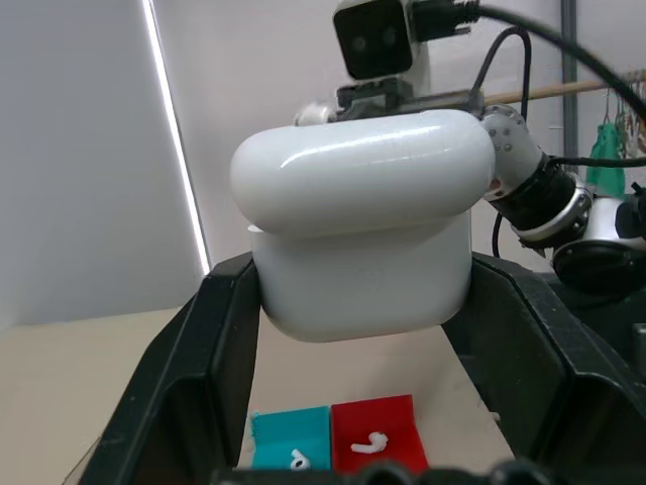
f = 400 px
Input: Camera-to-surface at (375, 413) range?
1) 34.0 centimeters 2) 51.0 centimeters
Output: 1
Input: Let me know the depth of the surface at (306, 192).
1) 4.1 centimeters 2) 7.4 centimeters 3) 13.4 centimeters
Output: 2
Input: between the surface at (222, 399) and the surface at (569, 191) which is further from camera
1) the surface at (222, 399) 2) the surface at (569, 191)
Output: 2
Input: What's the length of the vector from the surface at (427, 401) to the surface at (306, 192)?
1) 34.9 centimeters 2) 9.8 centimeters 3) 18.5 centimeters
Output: 1
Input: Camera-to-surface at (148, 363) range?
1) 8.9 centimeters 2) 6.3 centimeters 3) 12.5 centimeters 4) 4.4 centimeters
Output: 2
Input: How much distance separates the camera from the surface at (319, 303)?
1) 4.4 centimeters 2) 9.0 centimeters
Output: 2
